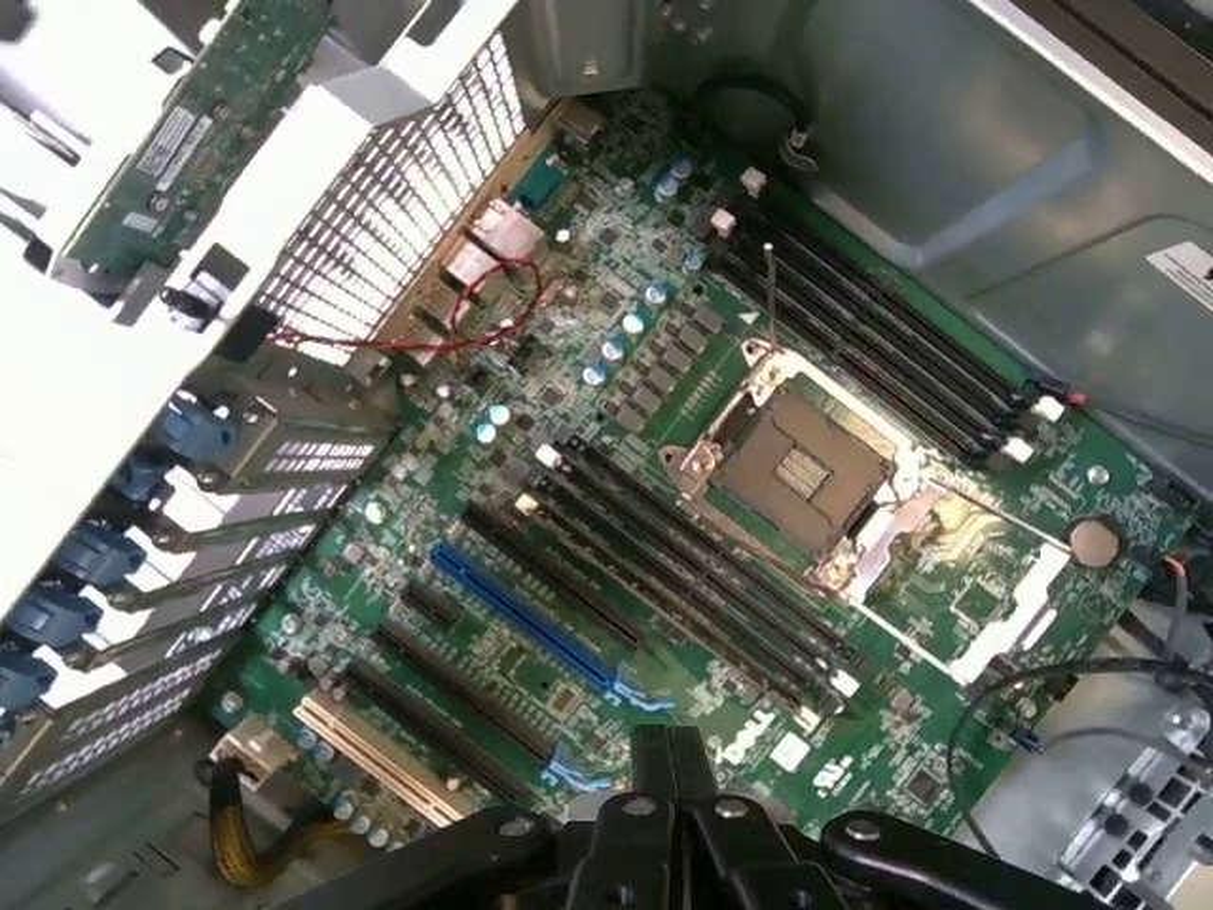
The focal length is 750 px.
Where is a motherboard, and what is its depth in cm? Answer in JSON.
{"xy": [730, 488], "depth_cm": 30.6}
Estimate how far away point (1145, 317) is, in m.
0.230
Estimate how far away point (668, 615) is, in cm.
28.7
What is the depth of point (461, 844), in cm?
9.7
